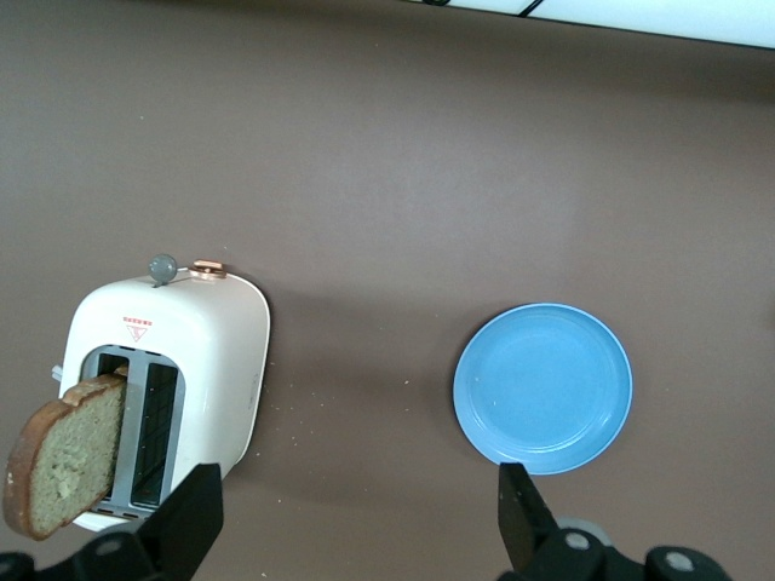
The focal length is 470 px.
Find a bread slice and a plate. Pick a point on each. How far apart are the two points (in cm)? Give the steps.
Bread slice: at (61, 471), depth ≈ 34.1 cm
Plate: at (541, 392), depth ≈ 53.9 cm
Offset across the image ≈ 41.6 cm
Depth offset = 53.9 - 34.1 = 19.8 cm
Distance = √(offset across the image² + depth offset²) = √(41.6² + 19.8²) = 46.1 cm
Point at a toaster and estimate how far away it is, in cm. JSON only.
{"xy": [189, 333], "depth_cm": 37.6}
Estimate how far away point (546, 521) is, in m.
0.115
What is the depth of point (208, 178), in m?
0.522
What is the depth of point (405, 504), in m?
0.562
